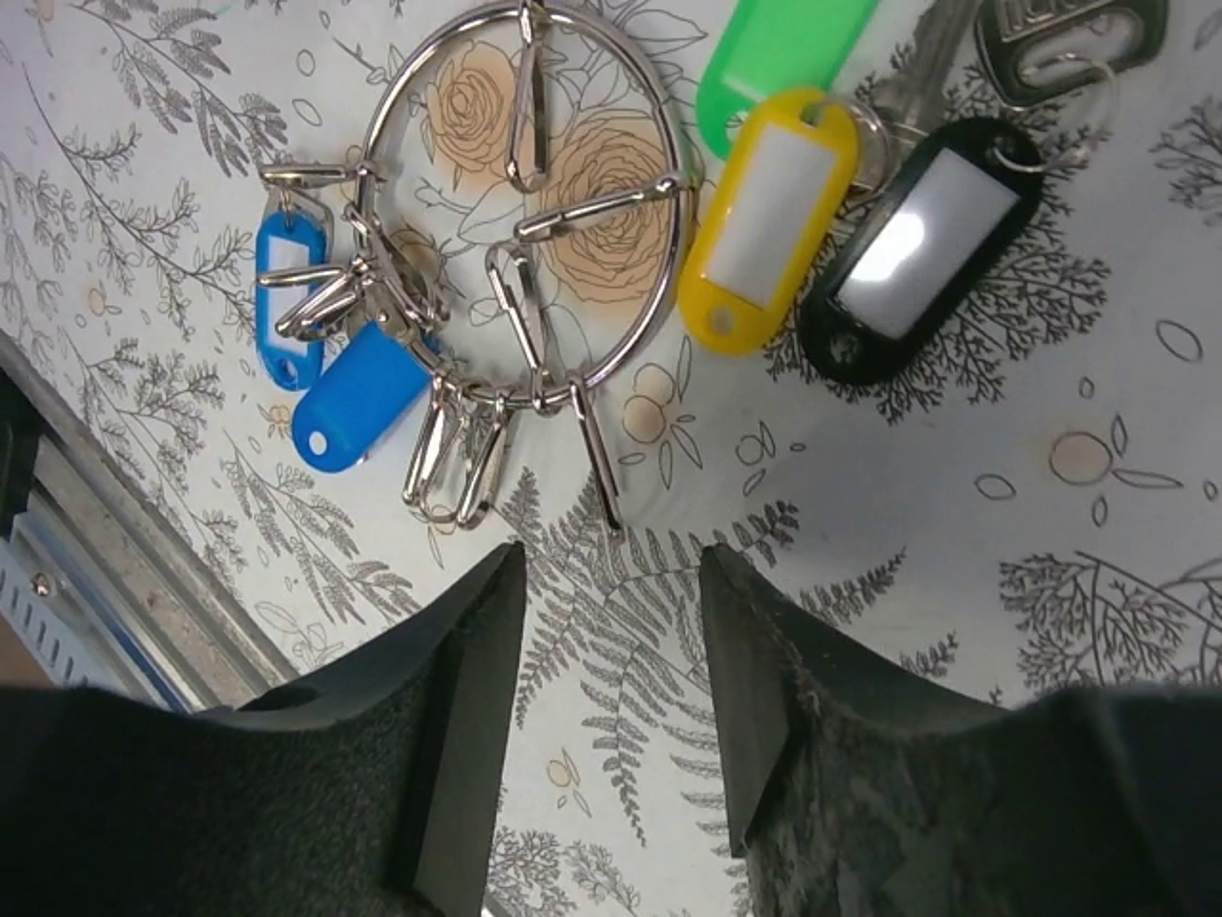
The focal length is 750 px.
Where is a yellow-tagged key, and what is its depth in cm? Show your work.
Position in the image: (791, 167)
Opposite edges: (707, 345), (824, 96)
Size in pixels = √((824 − 707)² + (345 − 96)²) = 275 px
Actual size ≈ 4.8 cm
Depth = focal length × actual size ÷ size in pixels = 750 × 4.8 ÷ 275 = 13.1 cm
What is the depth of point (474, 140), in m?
0.17
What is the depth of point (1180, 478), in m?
0.12
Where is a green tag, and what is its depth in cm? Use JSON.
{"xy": [778, 46], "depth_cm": 12.9}
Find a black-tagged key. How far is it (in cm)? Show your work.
Position in the image: (951, 211)
Opposite edges: (873, 212), (969, 292)
Size in pixels = √((969 − 873)² + (292 − 212)²) = 125 px
Actual size ≈ 2.1 cm
Depth = focal length × actual size ÷ size in pixels = 750 × 2.1 ÷ 125 = 12.6 cm
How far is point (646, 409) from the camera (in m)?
0.16
